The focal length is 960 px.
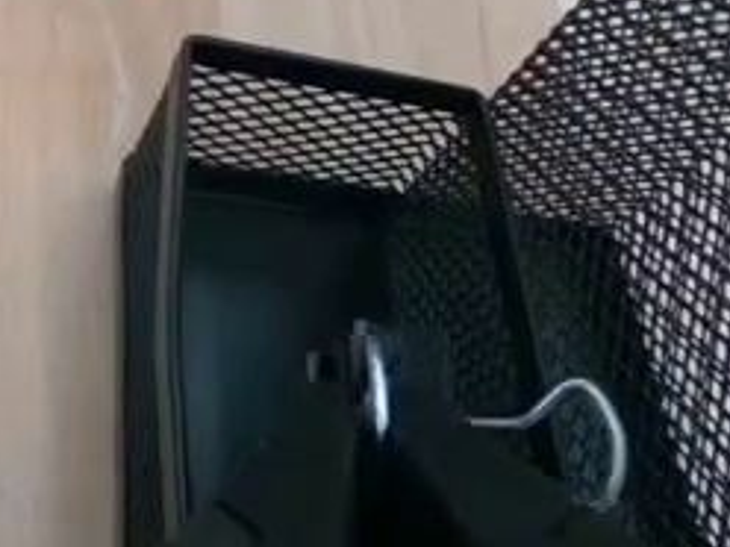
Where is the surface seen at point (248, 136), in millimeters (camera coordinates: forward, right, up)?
(161, -20, 23)

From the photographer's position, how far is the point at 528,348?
0.468ft

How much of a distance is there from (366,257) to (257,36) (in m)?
0.05

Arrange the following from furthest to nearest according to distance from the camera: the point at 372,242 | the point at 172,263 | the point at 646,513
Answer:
the point at 372,242 > the point at 646,513 > the point at 172,263

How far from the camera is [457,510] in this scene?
0.07m

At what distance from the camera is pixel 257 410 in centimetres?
15.6

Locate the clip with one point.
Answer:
[369,369]

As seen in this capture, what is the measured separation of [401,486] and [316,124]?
8.7cm

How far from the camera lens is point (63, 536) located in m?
0.13

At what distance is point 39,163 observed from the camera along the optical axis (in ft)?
0.52

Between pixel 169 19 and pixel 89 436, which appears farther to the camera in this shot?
pixel 169 19

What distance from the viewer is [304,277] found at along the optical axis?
0.565 ft

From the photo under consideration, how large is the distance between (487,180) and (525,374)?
0.107 feet

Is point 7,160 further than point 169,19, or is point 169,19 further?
point 169,19

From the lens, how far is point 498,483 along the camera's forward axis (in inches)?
3.11

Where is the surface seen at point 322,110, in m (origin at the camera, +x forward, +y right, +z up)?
(0.158, -0.008, 0.027)

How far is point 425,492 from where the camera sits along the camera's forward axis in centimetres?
8.1

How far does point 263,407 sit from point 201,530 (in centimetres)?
8.8
